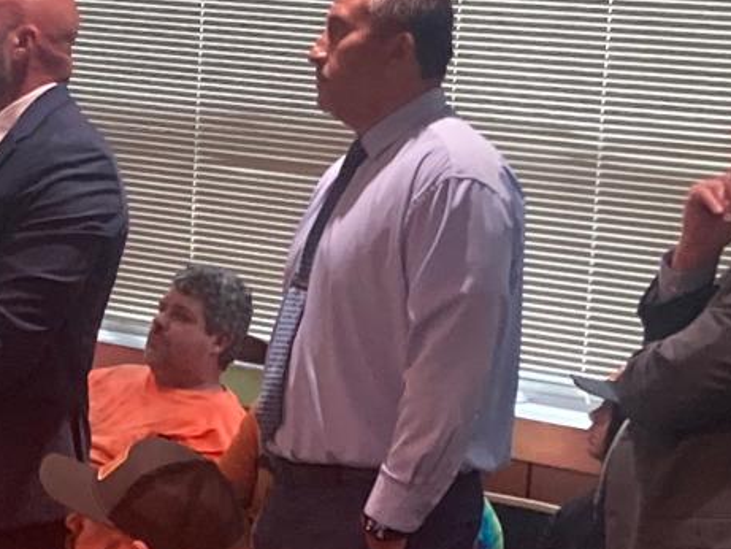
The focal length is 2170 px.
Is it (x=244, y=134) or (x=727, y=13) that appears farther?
(x=244, y=134)

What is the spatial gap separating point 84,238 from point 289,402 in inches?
20.6

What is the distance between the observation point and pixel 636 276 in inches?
178

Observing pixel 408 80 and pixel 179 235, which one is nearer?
pixel 408 80

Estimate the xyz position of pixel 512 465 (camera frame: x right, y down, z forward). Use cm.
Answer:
(31, 40, 452)

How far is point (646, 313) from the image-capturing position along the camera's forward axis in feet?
10.3

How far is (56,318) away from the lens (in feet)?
11.6

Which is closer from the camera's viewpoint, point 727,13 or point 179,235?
point 727,13

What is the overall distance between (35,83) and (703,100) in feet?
4.68

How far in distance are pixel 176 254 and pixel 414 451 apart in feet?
7.91

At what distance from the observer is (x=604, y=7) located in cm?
454

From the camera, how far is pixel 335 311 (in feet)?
10.6

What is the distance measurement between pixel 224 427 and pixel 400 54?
4.97 feet

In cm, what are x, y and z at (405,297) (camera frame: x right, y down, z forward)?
(6, 3, 320)

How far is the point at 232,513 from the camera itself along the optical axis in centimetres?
278

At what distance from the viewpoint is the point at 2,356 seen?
3477mm

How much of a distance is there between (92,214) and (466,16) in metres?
1.45

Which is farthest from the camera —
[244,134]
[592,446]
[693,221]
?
[244,134]

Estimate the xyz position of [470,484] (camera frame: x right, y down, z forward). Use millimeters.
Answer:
(157, 316, 3258)

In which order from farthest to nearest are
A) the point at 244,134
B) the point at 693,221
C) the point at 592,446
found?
the point at 244,134, the point at 592,446, the point at 693,221

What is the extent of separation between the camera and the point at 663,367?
9.31 feet

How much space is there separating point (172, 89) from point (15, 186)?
1883 millimetres

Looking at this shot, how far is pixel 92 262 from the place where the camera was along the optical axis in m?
3.58
